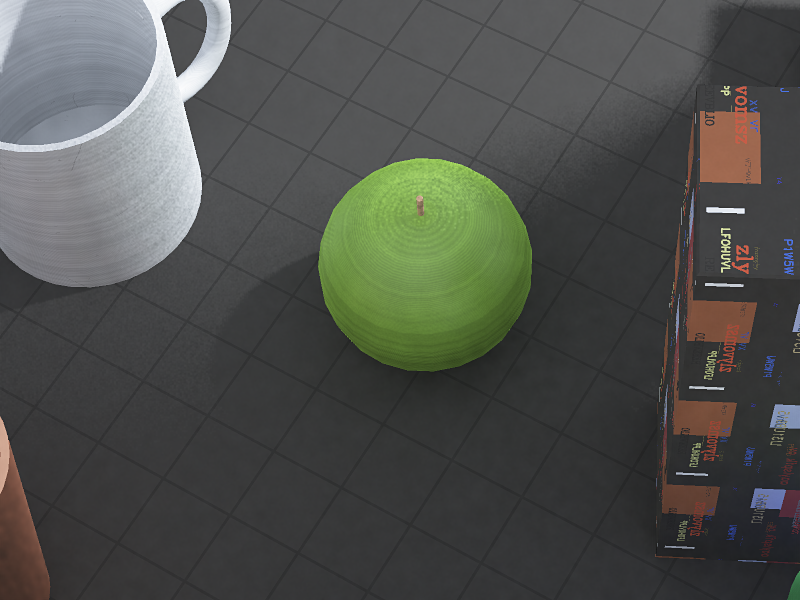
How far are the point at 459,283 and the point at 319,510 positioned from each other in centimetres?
10.5

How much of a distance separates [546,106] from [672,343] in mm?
194

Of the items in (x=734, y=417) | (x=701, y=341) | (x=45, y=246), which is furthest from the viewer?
(x=45, y=246)

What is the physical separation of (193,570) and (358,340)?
10.6 centimetres

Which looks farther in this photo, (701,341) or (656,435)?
(656,435)

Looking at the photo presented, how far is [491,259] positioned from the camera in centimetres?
74.4

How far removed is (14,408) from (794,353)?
331 millimetres

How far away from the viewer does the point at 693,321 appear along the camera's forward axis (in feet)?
1.948

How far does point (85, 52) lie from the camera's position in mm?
829

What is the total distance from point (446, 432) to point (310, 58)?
7.39 inches

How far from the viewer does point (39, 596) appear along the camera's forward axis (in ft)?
2.431

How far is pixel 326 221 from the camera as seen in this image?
32.76 inches

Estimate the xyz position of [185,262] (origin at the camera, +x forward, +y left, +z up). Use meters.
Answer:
(0.826, 0.087, 0.015)

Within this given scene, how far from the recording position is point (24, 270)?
2.716 ft

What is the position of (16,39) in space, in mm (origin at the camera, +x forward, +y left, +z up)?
(810, 153, 104)

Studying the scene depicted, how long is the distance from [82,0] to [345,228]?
0.146m

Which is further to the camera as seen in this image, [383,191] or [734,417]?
[383,191]

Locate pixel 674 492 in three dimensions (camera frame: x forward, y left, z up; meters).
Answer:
(0.700, -0.094, -0.066)

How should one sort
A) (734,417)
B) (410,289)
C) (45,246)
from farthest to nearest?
(45,246) → (410,289) → (734,417)

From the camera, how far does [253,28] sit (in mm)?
882

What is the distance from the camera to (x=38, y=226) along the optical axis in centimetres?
78.4

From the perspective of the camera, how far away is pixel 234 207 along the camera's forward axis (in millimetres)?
838
